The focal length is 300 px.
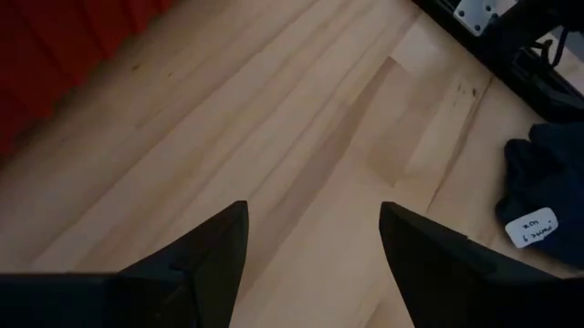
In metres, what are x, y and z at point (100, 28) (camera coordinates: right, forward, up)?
(-0.135, 0.204, 0.097)

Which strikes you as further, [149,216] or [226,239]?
[149,216]

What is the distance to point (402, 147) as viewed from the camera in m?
0.348

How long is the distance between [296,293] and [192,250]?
0.219 m

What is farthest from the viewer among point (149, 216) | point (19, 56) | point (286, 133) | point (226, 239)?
point (286, 133)

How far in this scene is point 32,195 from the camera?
8.89 inches

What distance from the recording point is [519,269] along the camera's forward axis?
61 millimetres

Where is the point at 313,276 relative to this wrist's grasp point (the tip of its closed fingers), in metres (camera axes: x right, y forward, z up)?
(0.008, 0.164, -0.082)

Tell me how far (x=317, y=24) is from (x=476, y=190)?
0.935 feet

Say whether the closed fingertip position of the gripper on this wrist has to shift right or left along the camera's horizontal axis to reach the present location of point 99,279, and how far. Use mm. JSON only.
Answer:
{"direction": "left", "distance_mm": 34}

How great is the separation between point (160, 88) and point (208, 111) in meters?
0.049

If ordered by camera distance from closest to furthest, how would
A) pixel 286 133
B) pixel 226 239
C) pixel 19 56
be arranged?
pixel 226 239, pixel 19 56, pixel 286 133

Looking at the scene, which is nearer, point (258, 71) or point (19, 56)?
point (19, 56)

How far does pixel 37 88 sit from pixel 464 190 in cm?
41.8

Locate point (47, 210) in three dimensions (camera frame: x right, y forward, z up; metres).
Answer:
(-0.191, 0.226, -0.033)

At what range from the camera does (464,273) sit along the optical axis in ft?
0.208

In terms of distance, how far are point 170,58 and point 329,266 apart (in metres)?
0.257

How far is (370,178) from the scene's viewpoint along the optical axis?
1.056ft

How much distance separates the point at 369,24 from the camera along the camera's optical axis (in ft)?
1.276

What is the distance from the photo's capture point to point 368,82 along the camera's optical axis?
360mm

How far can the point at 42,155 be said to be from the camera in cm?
23.5

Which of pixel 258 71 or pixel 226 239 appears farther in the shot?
pixel 258 71

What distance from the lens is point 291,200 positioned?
0.288m

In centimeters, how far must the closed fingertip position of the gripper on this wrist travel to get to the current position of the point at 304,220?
18.0

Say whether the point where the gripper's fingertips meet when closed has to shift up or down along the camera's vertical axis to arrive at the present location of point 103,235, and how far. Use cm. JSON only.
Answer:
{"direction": "down", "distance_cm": 3.5}

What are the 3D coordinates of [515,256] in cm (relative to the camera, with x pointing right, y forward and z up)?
(26.5, 35.1, -10.7)

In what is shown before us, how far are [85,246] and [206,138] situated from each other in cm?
13.1
